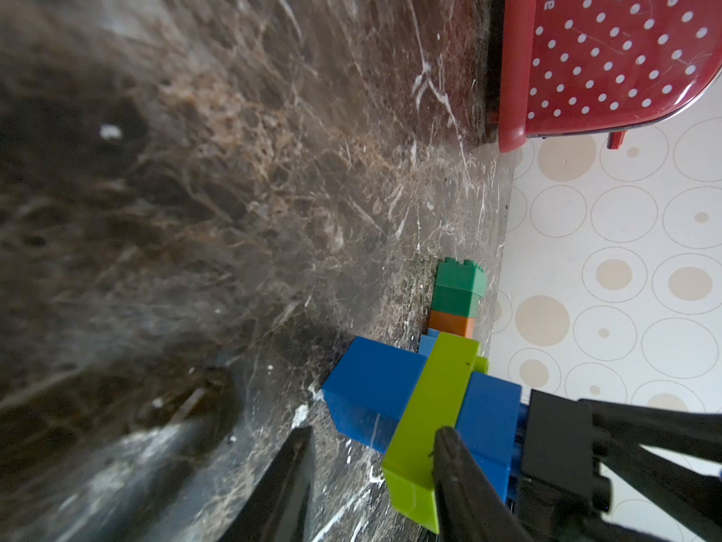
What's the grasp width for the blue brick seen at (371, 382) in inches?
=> 1.4 in
